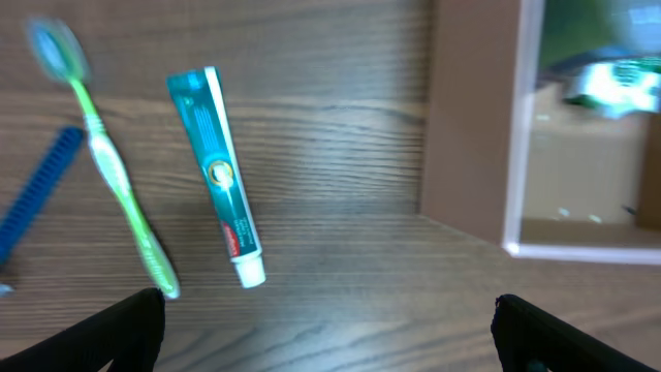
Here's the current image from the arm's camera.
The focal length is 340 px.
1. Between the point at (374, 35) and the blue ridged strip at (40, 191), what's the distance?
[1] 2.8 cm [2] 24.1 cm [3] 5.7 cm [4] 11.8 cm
[2] 24.1 cm
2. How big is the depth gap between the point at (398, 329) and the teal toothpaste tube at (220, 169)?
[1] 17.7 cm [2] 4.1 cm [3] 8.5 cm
[2] 4.1 cm
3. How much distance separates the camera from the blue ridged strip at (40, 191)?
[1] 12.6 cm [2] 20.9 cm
[2] 20.9 cm
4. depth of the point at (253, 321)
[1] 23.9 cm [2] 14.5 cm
[1] 23.9 cm
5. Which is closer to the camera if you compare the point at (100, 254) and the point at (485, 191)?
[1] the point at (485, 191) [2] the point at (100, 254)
[1] the point at (485, 191)
